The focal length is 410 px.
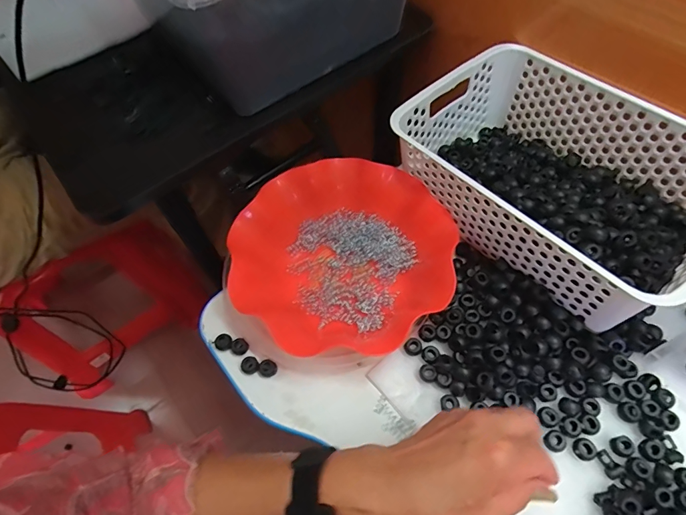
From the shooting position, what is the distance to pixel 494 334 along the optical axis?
38.6cm

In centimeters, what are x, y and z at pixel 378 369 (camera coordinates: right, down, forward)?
(3.5, 11.2, 40.8)

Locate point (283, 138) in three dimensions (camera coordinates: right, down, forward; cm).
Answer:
(-9.3, -18.4, 63.1)

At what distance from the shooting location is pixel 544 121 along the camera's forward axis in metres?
0.504

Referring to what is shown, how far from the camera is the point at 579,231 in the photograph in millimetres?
364

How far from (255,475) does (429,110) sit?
0.406 meters

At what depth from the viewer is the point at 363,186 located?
485 millimetres

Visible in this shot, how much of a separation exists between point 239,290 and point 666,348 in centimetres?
38.8

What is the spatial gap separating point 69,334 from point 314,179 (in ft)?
3.408

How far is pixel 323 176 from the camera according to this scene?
19.20 inches

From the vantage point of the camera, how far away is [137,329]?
3.454ft

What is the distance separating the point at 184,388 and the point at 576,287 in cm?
108.5

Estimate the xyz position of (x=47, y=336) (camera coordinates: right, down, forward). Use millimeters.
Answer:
(-678, 182, 933)

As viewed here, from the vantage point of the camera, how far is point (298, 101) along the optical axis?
0.479 meters

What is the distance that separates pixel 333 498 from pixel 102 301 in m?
1.317

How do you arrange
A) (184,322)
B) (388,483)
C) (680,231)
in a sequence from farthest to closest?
(184,322) → (680,231) → (388,483)

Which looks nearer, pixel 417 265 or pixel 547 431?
pixel 547 431

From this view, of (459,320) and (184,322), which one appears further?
(184,322)

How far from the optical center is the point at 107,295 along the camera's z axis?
1.324 m

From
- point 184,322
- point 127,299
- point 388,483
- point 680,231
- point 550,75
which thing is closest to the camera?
point 388,483

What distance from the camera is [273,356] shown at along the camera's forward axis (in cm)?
42.1

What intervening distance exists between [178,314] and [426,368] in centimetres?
88.2

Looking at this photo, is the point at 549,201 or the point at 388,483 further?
the point at 549,201
